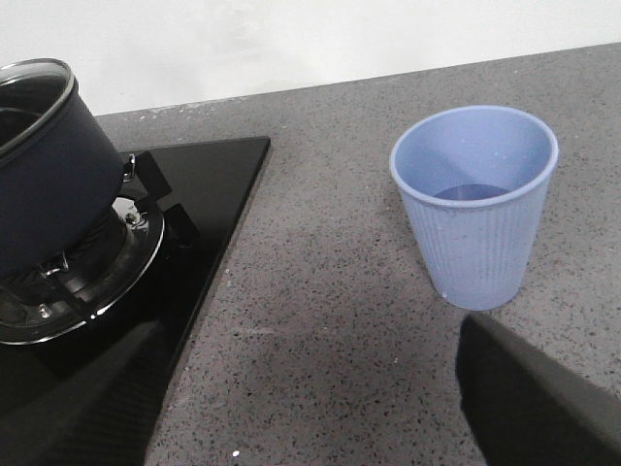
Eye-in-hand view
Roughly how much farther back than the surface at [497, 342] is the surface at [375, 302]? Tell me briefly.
Estimated 0.227 m.
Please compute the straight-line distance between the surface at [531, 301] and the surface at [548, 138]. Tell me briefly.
approx 0.107 m
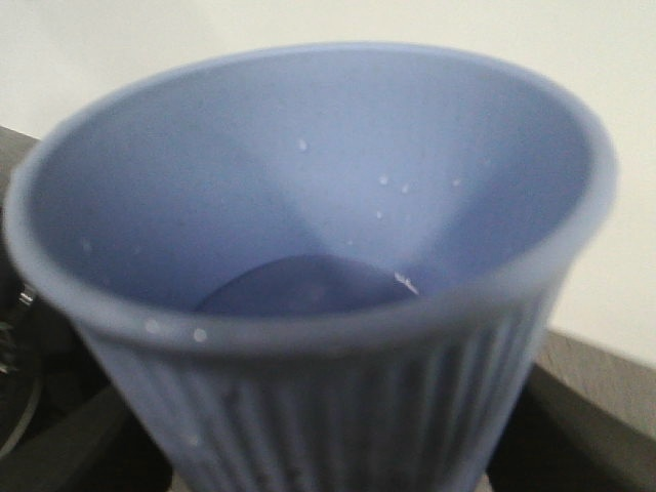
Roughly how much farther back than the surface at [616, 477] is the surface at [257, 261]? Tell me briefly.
Estimated 0.062 m.
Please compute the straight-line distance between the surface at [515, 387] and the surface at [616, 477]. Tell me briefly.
approx 0.016 m
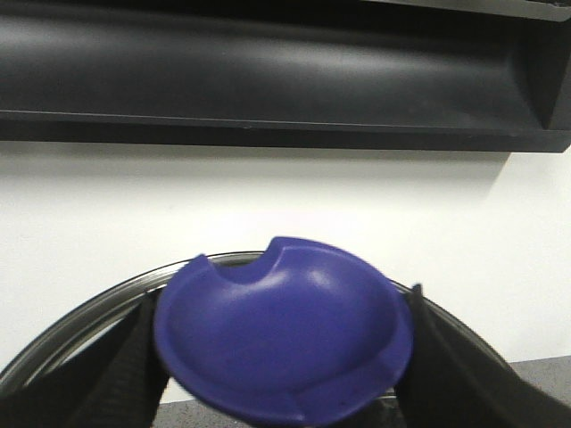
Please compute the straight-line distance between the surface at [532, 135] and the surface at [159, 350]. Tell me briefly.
approx 0.418 m
